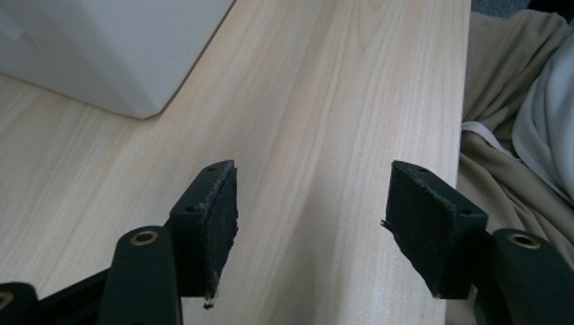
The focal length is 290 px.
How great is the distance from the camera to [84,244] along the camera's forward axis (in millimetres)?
152

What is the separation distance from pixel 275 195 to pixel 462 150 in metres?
0.22

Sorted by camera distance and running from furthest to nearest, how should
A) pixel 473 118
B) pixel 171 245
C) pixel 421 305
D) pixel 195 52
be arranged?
pixel 473 118
pixel 195 52
pixel 421 305
pixel 171 245

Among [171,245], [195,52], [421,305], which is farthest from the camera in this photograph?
[195,52]

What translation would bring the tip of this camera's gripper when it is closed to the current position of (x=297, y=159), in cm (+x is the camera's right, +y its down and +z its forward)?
(-0.4, -1.0, 5.8)

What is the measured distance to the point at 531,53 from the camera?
29.7cm

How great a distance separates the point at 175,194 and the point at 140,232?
100 mm

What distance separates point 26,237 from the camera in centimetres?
15.2

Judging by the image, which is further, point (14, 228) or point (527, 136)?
point (527, 136)

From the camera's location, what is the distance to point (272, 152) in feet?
0.57

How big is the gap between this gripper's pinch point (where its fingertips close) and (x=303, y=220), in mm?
52

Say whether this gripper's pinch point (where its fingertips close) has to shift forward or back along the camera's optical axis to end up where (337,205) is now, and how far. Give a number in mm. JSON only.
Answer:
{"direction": "forward", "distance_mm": 49}

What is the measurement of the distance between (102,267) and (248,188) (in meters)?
0.08

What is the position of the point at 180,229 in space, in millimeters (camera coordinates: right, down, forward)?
(-25, 16, 68)

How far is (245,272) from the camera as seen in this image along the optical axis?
0.489ft

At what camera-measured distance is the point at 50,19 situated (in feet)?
0.32

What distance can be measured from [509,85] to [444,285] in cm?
31.4

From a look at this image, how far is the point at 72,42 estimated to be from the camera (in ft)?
0.36

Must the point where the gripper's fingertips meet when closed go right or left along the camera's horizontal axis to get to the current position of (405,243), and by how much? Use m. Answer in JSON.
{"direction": "right", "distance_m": 0.027}

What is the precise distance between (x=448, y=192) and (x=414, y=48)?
0.16 meters

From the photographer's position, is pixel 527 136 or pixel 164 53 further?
pixel 527 136

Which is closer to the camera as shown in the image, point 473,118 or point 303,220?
point 303,220

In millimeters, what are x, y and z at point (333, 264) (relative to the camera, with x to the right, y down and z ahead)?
(24, 53, 152)

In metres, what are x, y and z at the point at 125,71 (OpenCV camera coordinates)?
(-0.071, -0.040, 0.128)

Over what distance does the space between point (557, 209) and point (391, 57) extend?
18.3cm

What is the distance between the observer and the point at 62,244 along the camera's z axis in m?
0.15

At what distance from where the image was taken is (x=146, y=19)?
0.422ft
